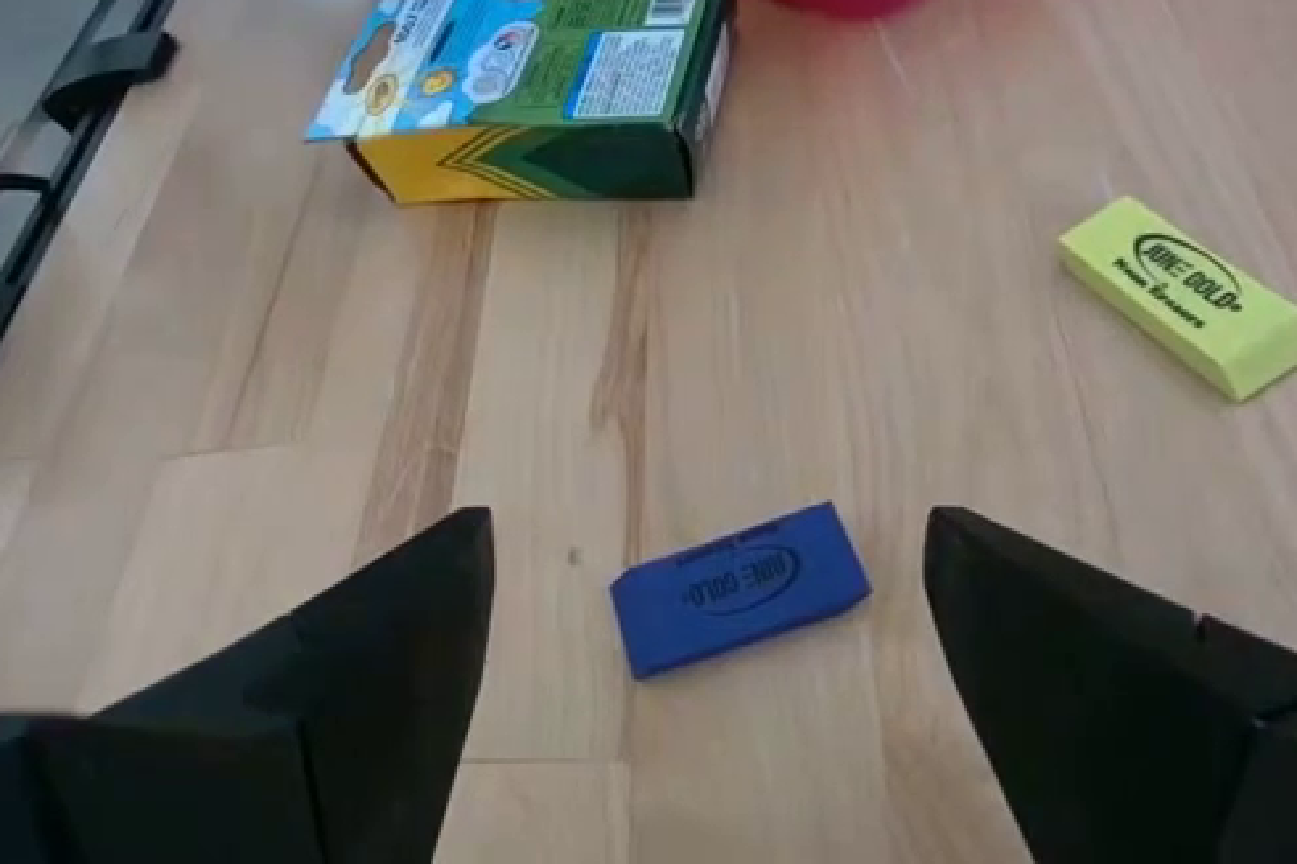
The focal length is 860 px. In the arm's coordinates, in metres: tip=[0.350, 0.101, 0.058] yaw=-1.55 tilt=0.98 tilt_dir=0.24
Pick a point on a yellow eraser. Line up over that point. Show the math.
Yellow eraser: at (1240, 334)
Where the gripper would land: (786, 673)
Error right in the image ≈ 0.095 m
Error up in the image ≈ 0.056 m
Image right, in the arm's axes = (cos(yaw), sin(yaw)) = (cos(-1.55), sin(-1.55)) = (0.021, -1.000)
Image up, in the arm's axes = (-sin(yaw), cos(yaw)) = (1.000, 0.021)
Move = error right · image right + error up · image up = 0.095 · (0.021, -1.000) + 0.056 · (1.000, 0.021) = (0.058, -0.094) m
Target = tip + move = (0.350, 0.101) + (0.058, -0.094) = (0.408, 0.007) m
Distance to move = √(0.058² + (-0.094)²) = 0.110 m
Lined up already (within 0.02 m)? 0.110 ≥ 0.02, so no
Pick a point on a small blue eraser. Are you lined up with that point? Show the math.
Small blue eraser: at (770, 577)
Where the gripper would land: (786, 673)
Error right in the image ≈ -0.001 m
Error up in the image ≈ 0.017 m
Image right, in the arm's axes = (cos(yaw), sin(yaw)) = (cos(-1.55), sin(-1.55)) = (0.021, -1.000)
Image up, in the arm's axes = (-sin(yaw), cos(yaw)) = (1.000, 0.021)
Move = error right · image right + error up · image up = -0.001 · (0.021, -1.000) + 0.017 · (1.000, 0.021) = (0.017, 0.001) m
Target = tip + move = (0.350, 0.101) + (0.017, 0.001) = (0.367, 0.102) m
Distance to move = √(0.017² + 0.001²) = 0.017 m
Lined up (within 0.02 m)? 0.017 < 0.02, so yes
